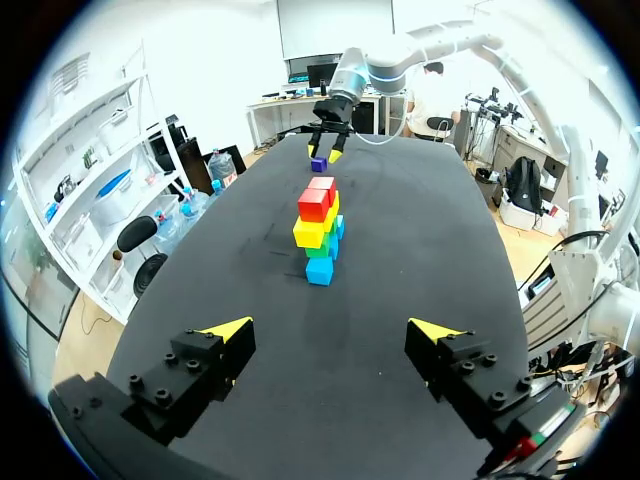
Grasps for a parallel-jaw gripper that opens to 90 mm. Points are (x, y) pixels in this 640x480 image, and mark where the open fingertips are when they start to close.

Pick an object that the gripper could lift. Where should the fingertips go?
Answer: [[295, 211], [341, 213]]

